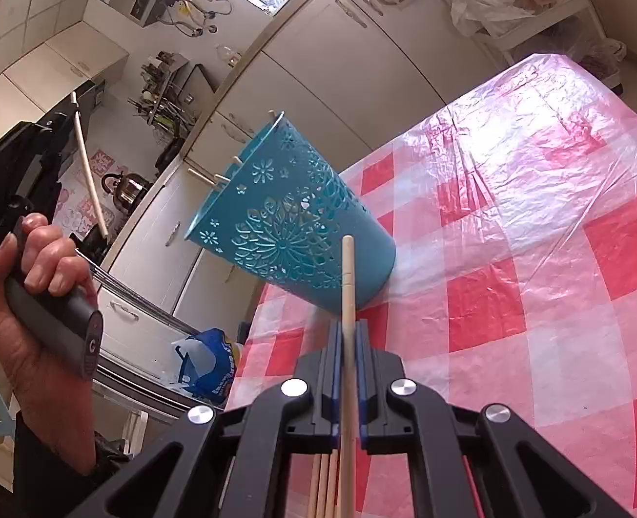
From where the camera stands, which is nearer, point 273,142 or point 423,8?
point 273,142

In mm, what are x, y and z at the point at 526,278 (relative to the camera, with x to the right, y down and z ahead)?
(130, 13, 156)

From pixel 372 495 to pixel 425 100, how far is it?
47.18 inches

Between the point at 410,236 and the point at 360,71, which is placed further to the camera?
the point at 360,71

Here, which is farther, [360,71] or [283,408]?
[360,71]

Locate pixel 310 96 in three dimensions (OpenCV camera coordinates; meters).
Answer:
(-0.046, -0.670, 1.112)

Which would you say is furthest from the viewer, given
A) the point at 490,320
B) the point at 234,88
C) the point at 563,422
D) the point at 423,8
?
the point at 234,88

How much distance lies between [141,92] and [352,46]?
1553mm

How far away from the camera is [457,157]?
27.0cm

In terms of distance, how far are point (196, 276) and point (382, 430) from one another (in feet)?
4.590

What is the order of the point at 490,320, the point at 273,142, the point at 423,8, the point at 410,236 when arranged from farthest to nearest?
the point at 423,8 → the point at 410,236 → the point at 273,142 → the point at 490,320

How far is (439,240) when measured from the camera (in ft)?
0.779

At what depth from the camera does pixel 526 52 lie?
0.525 m

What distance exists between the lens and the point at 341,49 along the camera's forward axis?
0.909m

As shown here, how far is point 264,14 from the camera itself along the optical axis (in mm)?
1176

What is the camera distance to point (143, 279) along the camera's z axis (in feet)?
3.716

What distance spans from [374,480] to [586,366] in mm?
148

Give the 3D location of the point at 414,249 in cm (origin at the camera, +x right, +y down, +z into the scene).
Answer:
(8.4, -0.8, 25.5)

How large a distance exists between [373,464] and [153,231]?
4.546ft

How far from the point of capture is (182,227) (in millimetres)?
1379

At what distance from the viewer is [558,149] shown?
6.68 inches

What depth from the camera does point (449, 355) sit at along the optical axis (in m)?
0.175

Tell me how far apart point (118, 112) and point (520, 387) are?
244.7 centimetres
